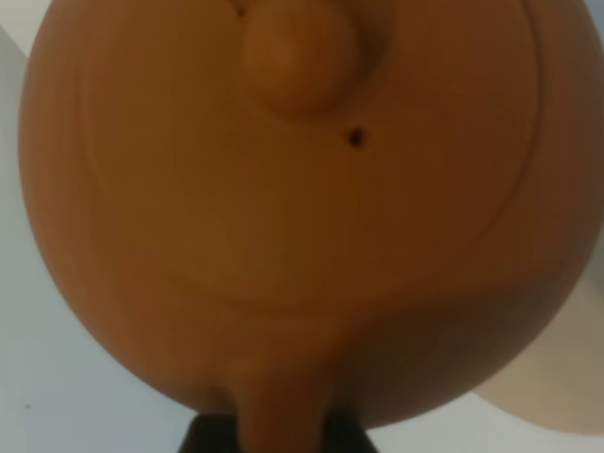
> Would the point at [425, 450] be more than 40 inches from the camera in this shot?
no
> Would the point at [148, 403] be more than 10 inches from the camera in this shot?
yes
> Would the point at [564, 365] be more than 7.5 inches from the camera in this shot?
yes
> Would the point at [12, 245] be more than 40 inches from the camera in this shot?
no
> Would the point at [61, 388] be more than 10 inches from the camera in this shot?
yes
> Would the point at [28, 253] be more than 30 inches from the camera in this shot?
no
